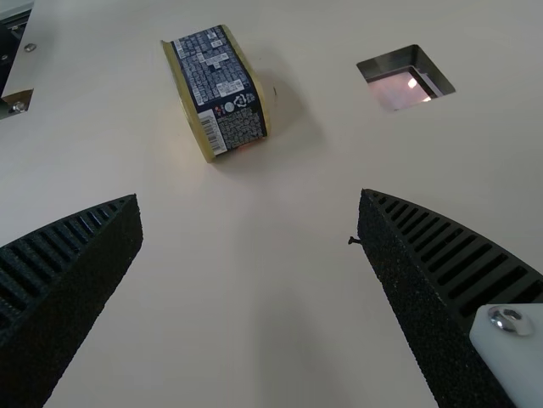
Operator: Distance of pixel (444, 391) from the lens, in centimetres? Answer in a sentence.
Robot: The depth of pixel (444, 391) is 7.1cm.
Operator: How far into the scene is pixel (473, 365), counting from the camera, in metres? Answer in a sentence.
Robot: Relative to the camera, pixel (473, 365) sits at a depth of 0.060m.
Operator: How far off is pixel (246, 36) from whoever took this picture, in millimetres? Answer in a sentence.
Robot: Measured from the camera, pixel (246, 36) is 323mm away.
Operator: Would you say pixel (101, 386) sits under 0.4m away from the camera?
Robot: Yes
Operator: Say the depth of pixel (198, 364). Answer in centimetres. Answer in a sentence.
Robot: From the lens, pixel (198, 364) is about 17.9cm away.
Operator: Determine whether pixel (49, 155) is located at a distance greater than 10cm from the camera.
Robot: Yes
